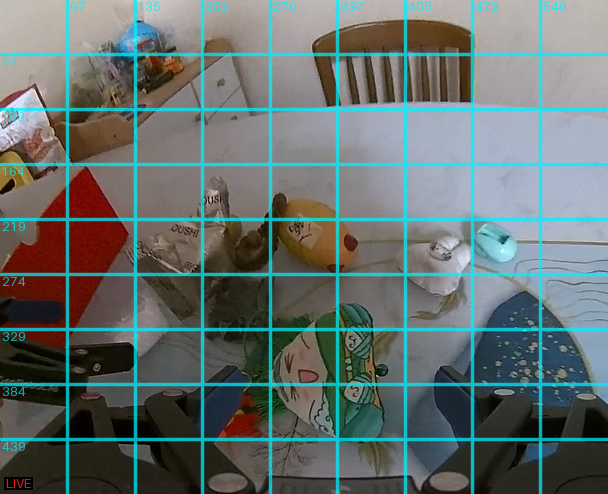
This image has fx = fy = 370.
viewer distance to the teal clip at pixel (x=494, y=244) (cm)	26.3
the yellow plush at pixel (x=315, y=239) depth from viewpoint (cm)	28.1
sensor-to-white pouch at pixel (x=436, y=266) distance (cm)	25.3
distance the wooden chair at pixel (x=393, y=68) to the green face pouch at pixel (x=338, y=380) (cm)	103.6
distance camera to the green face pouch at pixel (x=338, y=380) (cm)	19.2
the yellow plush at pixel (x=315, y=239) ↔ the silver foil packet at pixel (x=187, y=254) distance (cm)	9.5
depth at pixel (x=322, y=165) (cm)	43.3
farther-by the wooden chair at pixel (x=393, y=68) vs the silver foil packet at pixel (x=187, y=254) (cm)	73.8
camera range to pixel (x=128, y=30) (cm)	99.2
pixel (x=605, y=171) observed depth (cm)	32.1
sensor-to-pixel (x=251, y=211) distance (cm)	40.1
